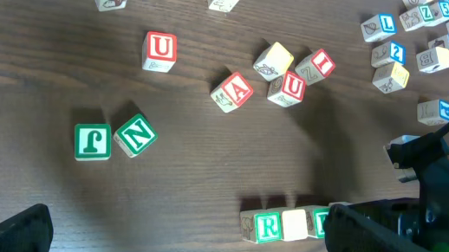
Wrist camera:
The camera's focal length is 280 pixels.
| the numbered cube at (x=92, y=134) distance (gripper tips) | 7 in |
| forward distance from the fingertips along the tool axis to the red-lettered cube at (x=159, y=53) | 8 in |
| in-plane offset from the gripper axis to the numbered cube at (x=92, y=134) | 3 in left, 2 in down |
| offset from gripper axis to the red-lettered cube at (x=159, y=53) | 1 in left, 0 in up |
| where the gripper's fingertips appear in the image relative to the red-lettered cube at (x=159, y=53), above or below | below |
